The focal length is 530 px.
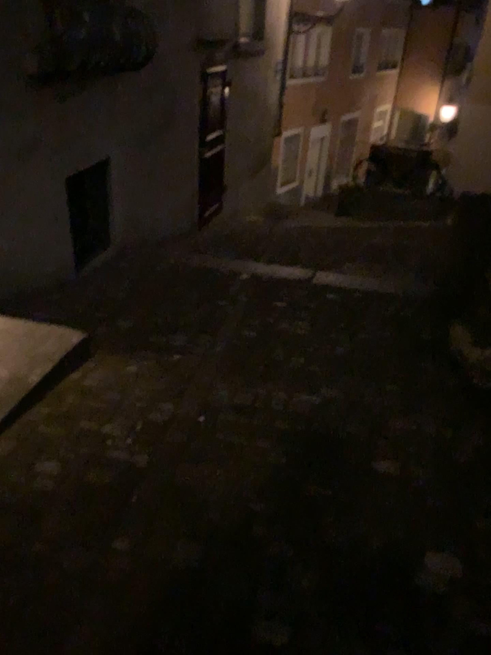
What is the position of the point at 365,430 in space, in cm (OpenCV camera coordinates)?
(51, 46, 227)

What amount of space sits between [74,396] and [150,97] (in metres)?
3.37

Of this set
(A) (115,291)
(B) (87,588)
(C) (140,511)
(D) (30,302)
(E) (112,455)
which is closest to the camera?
(B) (87,588)

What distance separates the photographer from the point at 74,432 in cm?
204

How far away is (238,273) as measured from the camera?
4.39 meters

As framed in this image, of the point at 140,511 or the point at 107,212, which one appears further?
the point at 107,212

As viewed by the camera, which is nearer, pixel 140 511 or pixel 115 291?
pixel 140 511

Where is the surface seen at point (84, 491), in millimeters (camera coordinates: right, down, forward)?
(-523, 558, 1747)

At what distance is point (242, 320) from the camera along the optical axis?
3395mm

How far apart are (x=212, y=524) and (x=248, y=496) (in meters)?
0.18

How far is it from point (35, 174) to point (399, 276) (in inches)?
120

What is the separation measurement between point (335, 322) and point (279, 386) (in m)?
1.04

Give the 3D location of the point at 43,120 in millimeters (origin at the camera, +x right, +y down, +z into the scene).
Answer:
(-1191, -1185, 3168)

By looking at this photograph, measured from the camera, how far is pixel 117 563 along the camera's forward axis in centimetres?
150

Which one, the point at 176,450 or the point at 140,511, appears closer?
the point at 140,511

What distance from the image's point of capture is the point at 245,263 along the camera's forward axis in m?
4.68

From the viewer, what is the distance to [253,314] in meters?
3.50

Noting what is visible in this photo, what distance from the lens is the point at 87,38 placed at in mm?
3064

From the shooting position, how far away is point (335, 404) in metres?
2.45

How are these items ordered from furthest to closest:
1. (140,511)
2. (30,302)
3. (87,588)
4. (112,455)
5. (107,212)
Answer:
1. (107,212)
2. (30,302)
3. (112,455)
4. (140,511)
5. (87,588)

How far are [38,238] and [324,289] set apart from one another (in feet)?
6.95

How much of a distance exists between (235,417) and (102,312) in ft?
4.54

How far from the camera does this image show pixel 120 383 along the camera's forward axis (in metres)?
2.44
